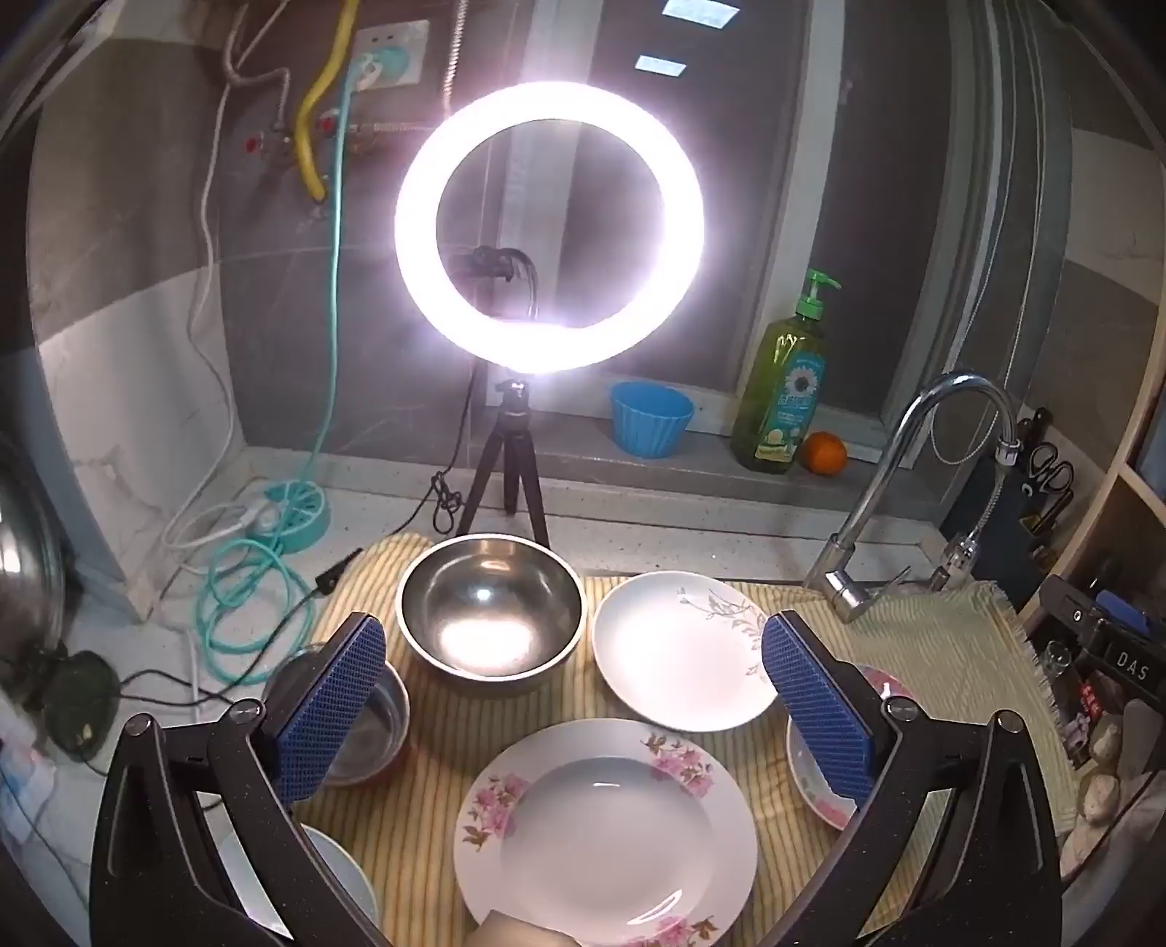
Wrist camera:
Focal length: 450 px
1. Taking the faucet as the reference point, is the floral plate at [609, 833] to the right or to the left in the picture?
left
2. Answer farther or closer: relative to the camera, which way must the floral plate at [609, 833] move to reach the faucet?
farther
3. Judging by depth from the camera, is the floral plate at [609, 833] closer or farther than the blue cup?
closer
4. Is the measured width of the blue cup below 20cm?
yes
